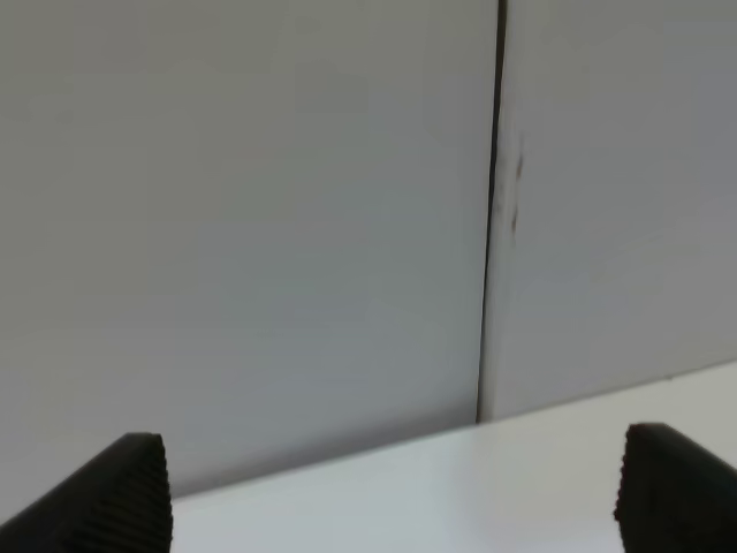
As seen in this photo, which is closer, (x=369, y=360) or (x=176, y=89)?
(x=176, y=89)

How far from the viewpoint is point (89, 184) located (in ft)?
1.248

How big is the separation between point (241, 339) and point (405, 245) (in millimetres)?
127

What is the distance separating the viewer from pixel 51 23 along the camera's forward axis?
0.334 metres

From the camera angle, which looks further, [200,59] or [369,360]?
[369,360]

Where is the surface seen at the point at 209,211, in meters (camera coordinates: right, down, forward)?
(-0.093, -0.036, 0.412)

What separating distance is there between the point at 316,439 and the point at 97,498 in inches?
17.92

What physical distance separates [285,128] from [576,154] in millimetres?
196

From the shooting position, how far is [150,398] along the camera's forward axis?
46.9 cm

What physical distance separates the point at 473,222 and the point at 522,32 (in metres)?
0.128

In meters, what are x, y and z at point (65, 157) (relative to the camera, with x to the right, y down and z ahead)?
(-0.157, -0.060, 0.368)

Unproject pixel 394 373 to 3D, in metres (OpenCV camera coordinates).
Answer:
(0.021, 0.077, 0.530)

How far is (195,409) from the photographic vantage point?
19.14 inches

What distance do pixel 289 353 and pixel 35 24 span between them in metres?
0.254

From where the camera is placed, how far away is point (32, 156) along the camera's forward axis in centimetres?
36.3

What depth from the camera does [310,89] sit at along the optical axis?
0.392 metres

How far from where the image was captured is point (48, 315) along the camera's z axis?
0.415m

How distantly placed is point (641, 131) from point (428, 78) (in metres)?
0.160

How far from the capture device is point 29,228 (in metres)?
0.383

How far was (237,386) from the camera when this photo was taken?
0.489 metres
